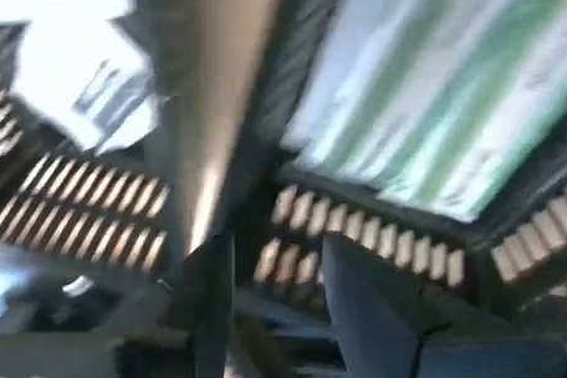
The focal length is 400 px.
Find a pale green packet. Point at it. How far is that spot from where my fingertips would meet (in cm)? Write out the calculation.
Where the fingertips would meet: at (283, 254), depth: about 11.0 cm
Pale green packet: at (386, 57), depth: about 11.5 cm
Ahead = object depth - fingertip depth = 11.5 - 11.0 = 0.5 cm
Right of the fingertips: about 3.0 cm
Down from the fingertips: about -5.5 cm
Distance = sqrt(ahead^2 + right^2 + down^2) = sqrt(0.5^2 + 3.0^2 + (-5.5)^2) = 6.3 cm
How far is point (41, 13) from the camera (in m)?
0.138
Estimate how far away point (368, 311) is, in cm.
7.7
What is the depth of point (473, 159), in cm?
12.9
